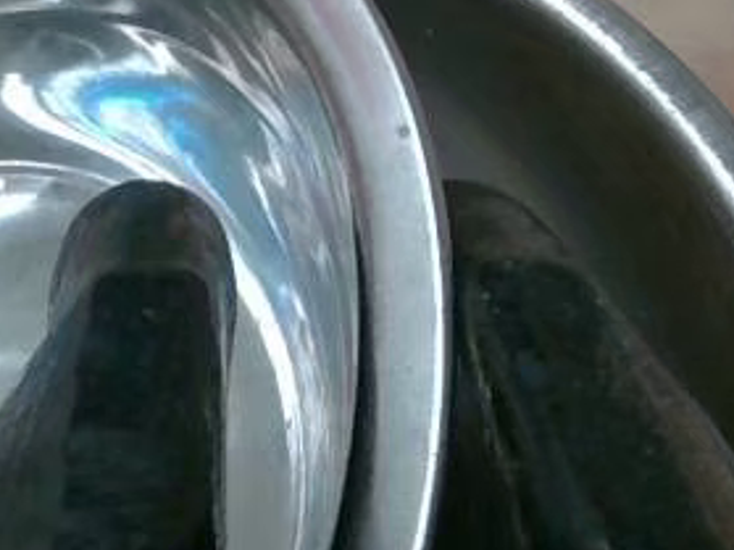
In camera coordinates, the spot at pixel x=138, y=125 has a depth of 133mm.
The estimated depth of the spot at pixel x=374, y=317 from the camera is 74mm.
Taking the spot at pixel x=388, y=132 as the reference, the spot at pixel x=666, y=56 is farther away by 43mm.
